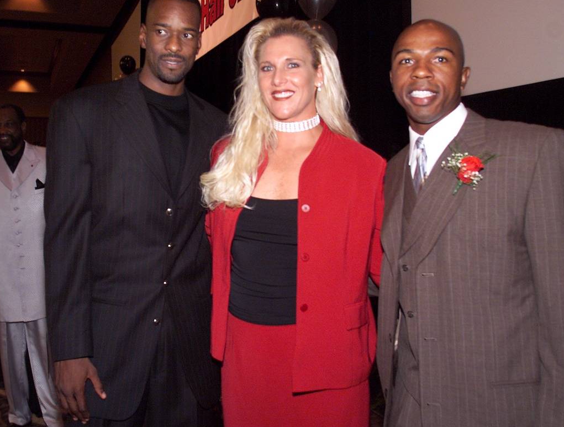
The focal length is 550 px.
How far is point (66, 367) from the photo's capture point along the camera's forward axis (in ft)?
5.76

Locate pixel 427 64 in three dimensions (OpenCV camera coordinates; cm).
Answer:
(41, -42, 156)

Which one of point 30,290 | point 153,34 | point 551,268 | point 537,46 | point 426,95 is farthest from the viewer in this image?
point 30,290

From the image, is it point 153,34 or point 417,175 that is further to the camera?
point 153,34

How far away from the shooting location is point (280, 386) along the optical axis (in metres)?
1.76

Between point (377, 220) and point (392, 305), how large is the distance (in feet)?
1.05

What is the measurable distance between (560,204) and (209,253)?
46.5 inches

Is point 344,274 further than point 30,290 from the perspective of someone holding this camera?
No

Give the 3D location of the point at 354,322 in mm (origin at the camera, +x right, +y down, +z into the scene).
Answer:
(229, 342, 1733)

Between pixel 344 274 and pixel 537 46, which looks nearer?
pixel 344 274

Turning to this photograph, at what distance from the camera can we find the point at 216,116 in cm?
212

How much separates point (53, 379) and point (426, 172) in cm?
136

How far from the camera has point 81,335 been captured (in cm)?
175

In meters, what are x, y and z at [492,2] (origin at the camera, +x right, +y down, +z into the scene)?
(1.06, -1.06, 2.73)

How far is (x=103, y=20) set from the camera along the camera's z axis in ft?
36.9

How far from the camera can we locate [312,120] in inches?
76.4

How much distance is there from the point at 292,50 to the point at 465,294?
101 centimetres

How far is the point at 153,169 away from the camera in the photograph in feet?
5.91

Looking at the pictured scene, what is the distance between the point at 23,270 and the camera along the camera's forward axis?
3391mm

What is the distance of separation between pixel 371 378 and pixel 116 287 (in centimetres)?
262

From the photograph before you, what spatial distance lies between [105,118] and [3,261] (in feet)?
6.71

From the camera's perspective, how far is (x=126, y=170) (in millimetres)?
1786

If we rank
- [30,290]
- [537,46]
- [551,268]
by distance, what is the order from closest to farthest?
[551,268] → [537,46] → [30,290]
